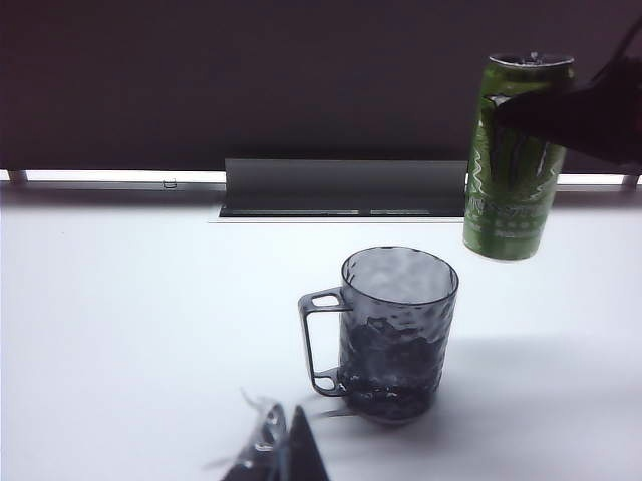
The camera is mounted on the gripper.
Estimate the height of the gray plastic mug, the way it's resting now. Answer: 95 millimeters
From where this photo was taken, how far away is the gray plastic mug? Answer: 266 millimeters
